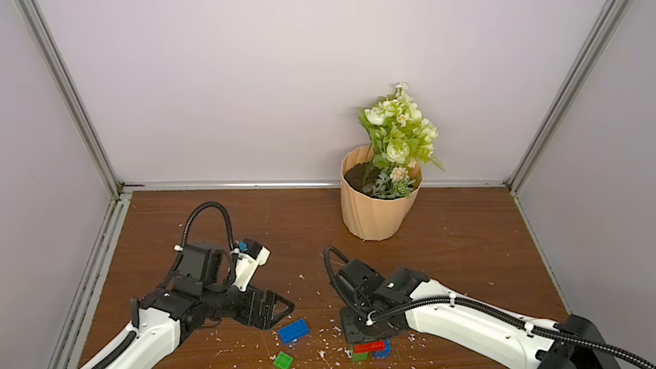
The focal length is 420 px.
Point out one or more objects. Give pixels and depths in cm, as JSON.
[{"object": "green lego brick", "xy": [283, 361], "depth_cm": 88.4}, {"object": "beige ribbed flower pot", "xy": [368, 218], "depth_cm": 100.3}]
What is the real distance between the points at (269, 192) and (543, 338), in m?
0.864
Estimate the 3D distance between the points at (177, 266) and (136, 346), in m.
0.174
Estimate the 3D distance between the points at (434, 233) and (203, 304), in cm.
71.1
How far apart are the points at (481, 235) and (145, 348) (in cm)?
93.3
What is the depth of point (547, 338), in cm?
46.8
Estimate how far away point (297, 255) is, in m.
1.078
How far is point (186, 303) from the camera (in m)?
0.614
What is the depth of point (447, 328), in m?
0.549
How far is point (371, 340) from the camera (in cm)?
76.5
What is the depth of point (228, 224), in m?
0.733
